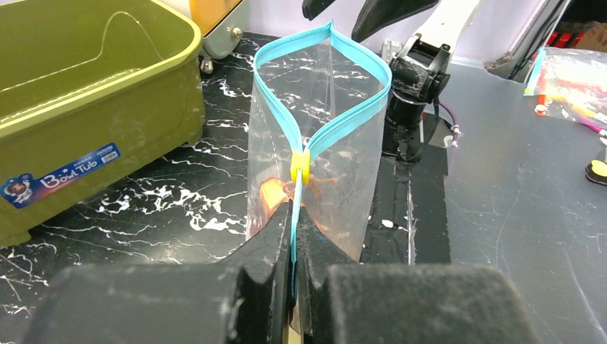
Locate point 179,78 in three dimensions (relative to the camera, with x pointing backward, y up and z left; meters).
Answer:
(-0.389, 0.122, 0.150)

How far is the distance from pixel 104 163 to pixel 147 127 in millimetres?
67

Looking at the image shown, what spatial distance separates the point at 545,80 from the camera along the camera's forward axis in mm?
663

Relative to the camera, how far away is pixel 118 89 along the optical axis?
0.33 m

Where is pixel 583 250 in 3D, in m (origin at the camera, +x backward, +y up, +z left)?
(-0.431, -0.106, -0.402)

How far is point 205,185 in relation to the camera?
17.96 inches

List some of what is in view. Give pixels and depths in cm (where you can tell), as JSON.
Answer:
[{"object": "yellow slider", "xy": [300, 165], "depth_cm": 13.6}, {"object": "teal zipper", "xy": [342, 54]}, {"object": "olive tub", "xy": [93, 107], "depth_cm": 32.7}]

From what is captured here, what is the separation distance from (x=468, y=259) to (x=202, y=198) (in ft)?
1.22

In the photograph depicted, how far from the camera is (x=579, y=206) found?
1.575ft

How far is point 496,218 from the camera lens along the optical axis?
45.4cm

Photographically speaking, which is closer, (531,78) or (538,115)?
(538,115)

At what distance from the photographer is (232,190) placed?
453mm

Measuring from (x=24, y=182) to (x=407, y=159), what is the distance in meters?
0.51

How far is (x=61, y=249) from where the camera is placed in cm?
38.1

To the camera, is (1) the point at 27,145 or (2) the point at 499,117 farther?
(2) the point at 499,117

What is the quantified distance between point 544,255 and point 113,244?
575 mm

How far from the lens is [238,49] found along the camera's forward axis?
0.70 m
